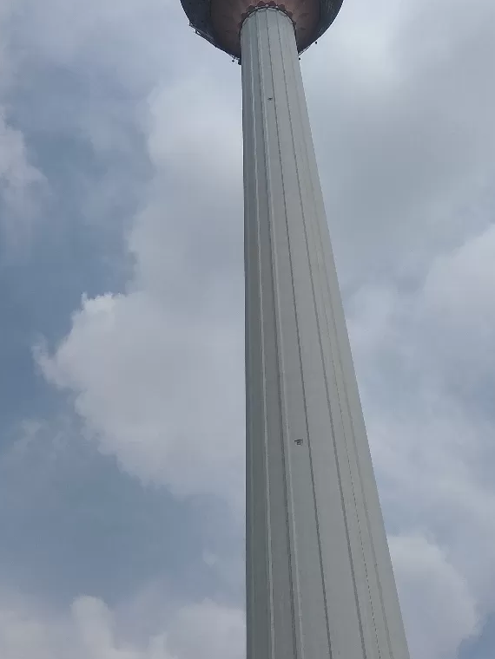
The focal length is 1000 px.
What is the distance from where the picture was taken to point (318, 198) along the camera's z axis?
3056 centimetres

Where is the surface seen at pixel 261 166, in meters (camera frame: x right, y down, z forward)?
(0.47, -5.14, 31.33)

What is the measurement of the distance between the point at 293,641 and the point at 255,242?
1307 cm

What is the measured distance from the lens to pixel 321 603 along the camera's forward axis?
1993 cm

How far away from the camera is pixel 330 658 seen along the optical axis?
19.1 meters

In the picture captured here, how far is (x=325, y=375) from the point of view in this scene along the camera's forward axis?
24.6 meters

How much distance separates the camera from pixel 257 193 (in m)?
30.7

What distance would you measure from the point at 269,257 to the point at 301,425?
6.51 meters

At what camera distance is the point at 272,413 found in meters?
24.0

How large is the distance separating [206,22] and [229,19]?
1.96 meters

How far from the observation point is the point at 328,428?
76.4 ft

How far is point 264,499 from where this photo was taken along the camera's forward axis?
22.5 m

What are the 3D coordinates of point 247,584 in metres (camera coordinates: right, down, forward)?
(0.03, 5.52, 21.69)

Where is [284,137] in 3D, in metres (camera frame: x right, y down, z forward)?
(1.20, -6.15, 31.92)

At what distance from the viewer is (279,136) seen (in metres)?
31.9
